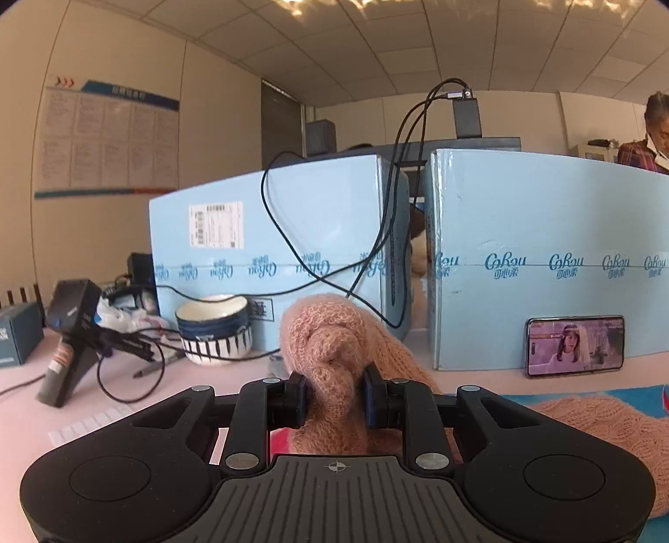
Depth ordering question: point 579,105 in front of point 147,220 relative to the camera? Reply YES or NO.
NO
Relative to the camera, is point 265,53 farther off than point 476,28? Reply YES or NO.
YES
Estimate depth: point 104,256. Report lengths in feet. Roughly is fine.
6 ft
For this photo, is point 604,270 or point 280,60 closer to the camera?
point 604,270
